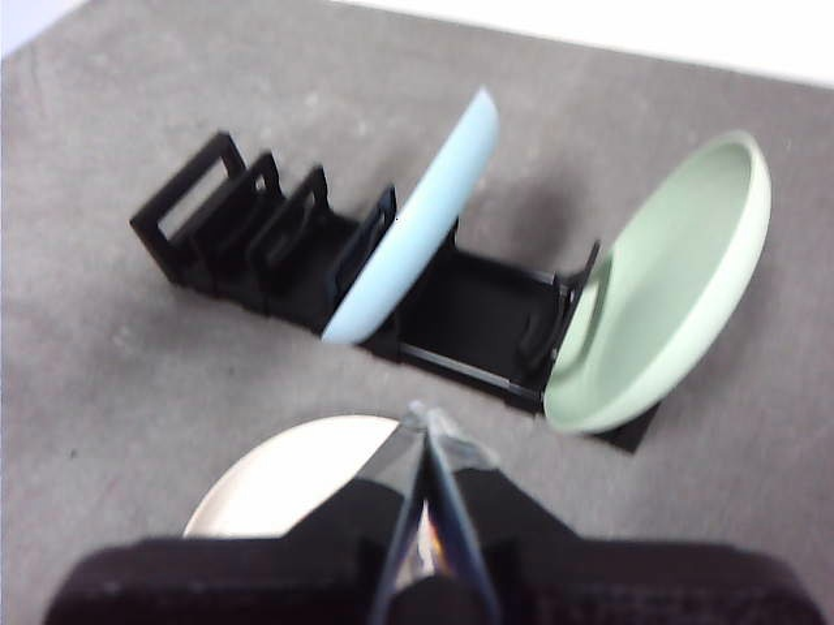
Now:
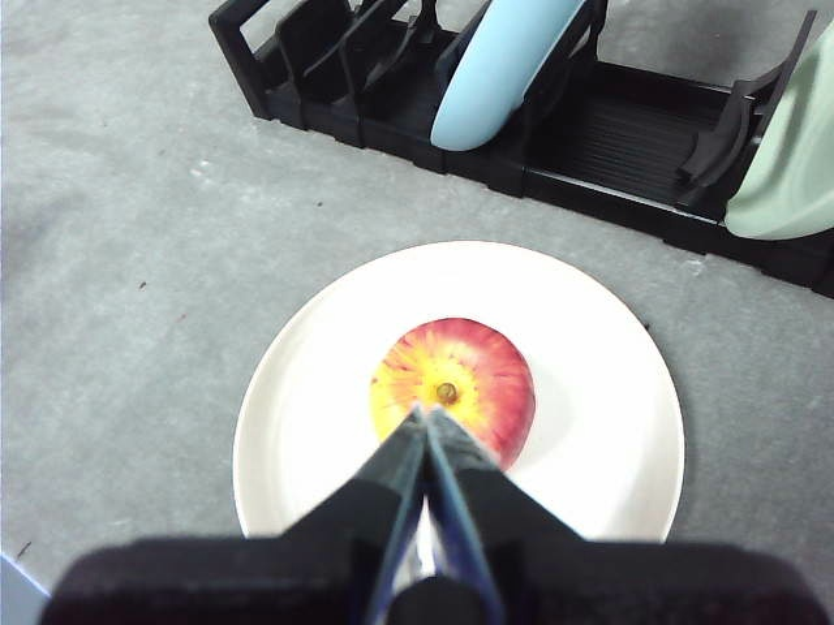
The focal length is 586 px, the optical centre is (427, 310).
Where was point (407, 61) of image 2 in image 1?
[305, 240]
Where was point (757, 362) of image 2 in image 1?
[569, 507]
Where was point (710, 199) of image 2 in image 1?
[535, 377]
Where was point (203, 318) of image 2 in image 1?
[130, 485]
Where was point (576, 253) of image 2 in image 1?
hidden
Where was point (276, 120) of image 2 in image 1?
[191, 288]
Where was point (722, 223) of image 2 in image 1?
[543, 397]
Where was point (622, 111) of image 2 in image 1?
[476, 289]
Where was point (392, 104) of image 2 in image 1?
[293, 278]
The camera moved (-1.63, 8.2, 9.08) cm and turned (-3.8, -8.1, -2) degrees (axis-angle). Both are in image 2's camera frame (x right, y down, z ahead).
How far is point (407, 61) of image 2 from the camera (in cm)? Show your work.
In image 1: (305, 240)
Lens distortion: small
With the camera's turn undone = (305, 240) rotated by (3.8, 8.1, 2) degrees = (392, 199)
Shift in y = 199 - 61 = 138 px
Pixels from centre = 199 - 310 = -111 px
Depth = (focal length * move down - pixels from centre * move ahead) / shift = (586 * 8.2 - (-111) * 9.08) / 138 = (4805.2 - (-1007.88)) / 138 = 5813.08 / 138 = 42.1 cm
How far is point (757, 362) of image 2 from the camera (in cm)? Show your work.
In image 1: (569, 507)
Lens distortion: small
With the camera's turn undone = (569, 507) rotated by (3.8, 8.1, 2) degrees = (650, 479)
Shift in y = 479 - 362 = 117 px
Pixels from centre = 479 - 310 = 169 px
Depth = (focal length * move down - pixels from centre * move ahead) / shift = (586 * 8.2 - 169 * 9.08) / 117 = (4805.2 - 1534.52) / 117 = 3270.68 / 117 = 28.0 cm
